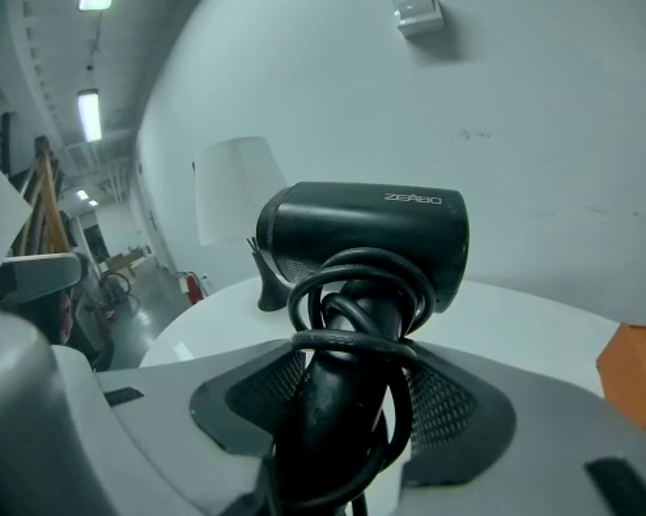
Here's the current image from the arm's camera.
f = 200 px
- The black hair dryer near (366,235) — depth? A rough figure will do. Tell me briefly. If something is missing from the image, reply "not visible".
- 98mm, roughly.
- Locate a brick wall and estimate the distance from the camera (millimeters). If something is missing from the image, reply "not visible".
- not visible
- Checking: how far is the spot at pixel (190,268) from my camera right now? A rough figure will do. Tell me briefly.
- 1966mm.
- Taking depth into account, what's the distance between the spot at pixel (459,345) and the spot at pixel (458,71)? A rough figure will do. Tell me briefly.
- approx 486mm
